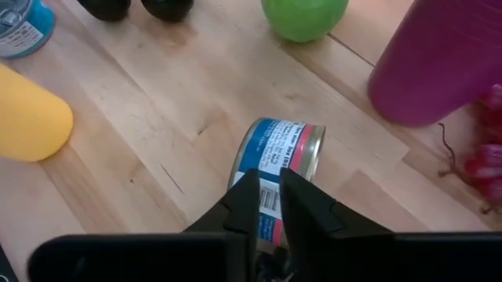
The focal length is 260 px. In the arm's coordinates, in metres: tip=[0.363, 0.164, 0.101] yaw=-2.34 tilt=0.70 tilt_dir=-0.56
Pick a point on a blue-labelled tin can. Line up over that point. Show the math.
Blue-labelled tin can: at (276, 160)
Where the gripper would land: (286, 203)
Error right in the image: about -0.001 m
Error up in the image: about 0.017 m
Image right, in the arm's axes = (cos(yaw), sin(yaw)) = (cos(-2.34), sin(-2.34)) = (-0.696, -0.718)
Image up, in the arm's axes = (-sin(yaw), cos(yaw)) = (0.718, -0.696)
Move = error right * image right + error up * image up = -0.001 * (-0.696, -0.718) + 0.017 * (0.718, -0.696) = (0.013, -0.011) m
New position = tip + move = (0.363, 0.164) + (0.013, -0.011) = (0.376, 0.153) m
Distance to move = sqrt(0.013^2 + (-0.011)^2) = 0.017 m
Already lined up (within 0.02 m)? 0.017 < 0.02, so yes
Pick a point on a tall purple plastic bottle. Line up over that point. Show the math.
Tall purple plastic bottle: at (439, 63)
Where the gripper would land: (286, 203)
Error right in the image: about 0.096 m
Error up in the image: about 0.072 m
Image right, in the arm's axes = (cos(yaw), sin(yaw)) = (cos(-2.34), sin(-2.34)) = (-0.696, -0.718)
Image up, in the arm's axes = (-sin(yaw), cos(yaw)) = (0.718, -0.696)
Move = error right * image right + error up * image up = 0.096 * (-0.696, -0.718) + 0.072 * (0.718, -0.696) = (-0.015, -0.119) m
New position = tip + move = (0.363, 0.164) + (-0.015, -0.119) = (0.348, 0.045) m
Distance to move = sqrt((-0.015)^2 + (-0.119)^2) = 0.120 m
Already lined up (within 0.02 m)? 0.120 >= 0.02, so no
